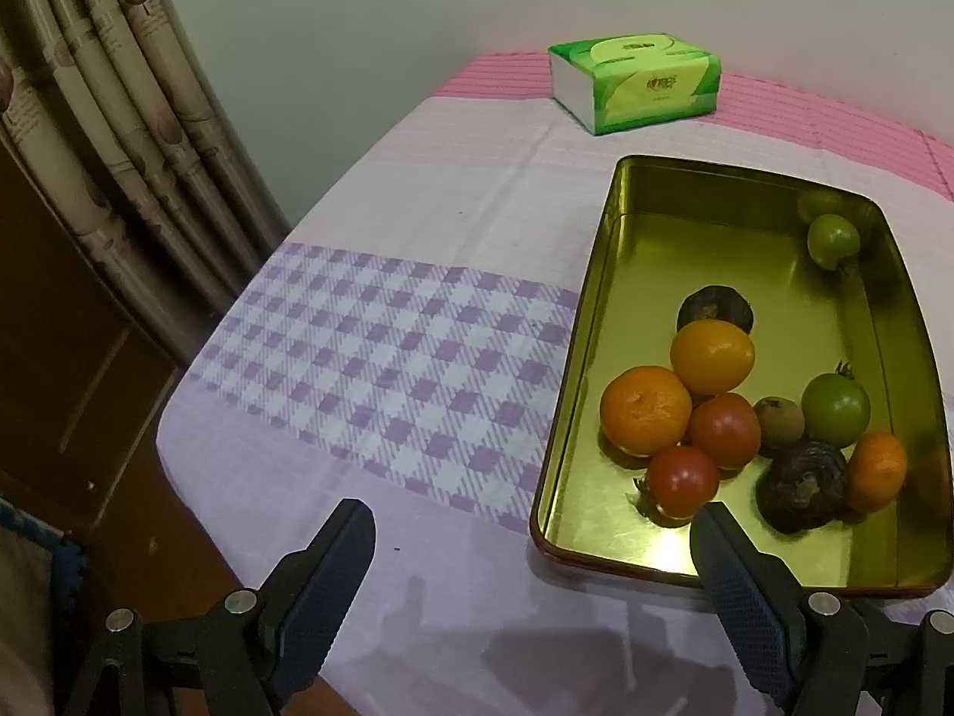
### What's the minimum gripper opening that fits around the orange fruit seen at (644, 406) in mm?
The span of the orange fruit seen at (644, 406) from edge to edge is 41 millimetres.

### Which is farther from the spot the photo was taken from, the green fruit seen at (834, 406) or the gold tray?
Of the two, the green fruit seen at (834, 406) and the gold tray, the farther is the gold tray.

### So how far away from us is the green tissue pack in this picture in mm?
The green tissue pack is at a depth of 326 millimetres.

